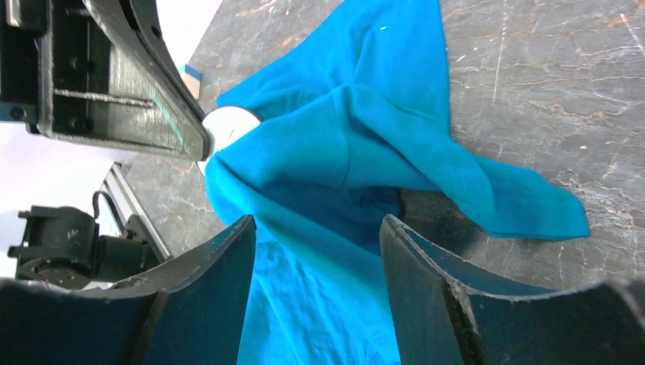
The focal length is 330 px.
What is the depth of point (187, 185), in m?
0.486
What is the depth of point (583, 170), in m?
0.205
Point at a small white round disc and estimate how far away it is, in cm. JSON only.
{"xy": [227, 125], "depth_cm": 15.5}
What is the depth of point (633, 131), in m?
0.196
